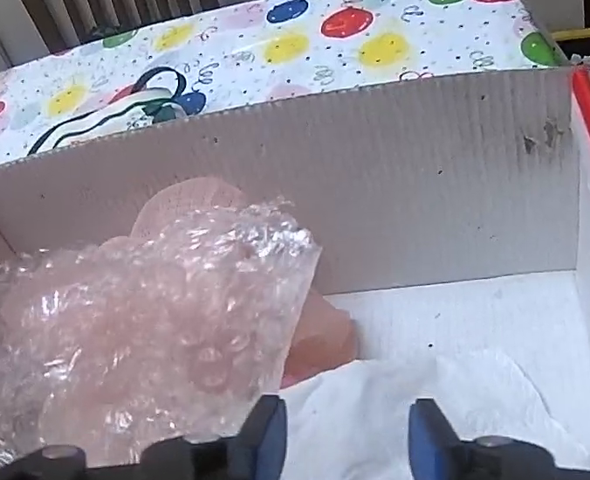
Work out how far point (x=325, y=66) is from point (x=42, y=4). Report lengths in m. Just the number.

1.055

Guess how far point (x=93, y=200) is from the lens. Report lengths in m. Just the number.

0.288

Give me the range from the camera to point (x=465, y=87). Report lengths in m. Just the number.

0.227

Between point (x=93, y=200) and point (x=283, y=4), what's the distance (m)? Just the number.

0.363

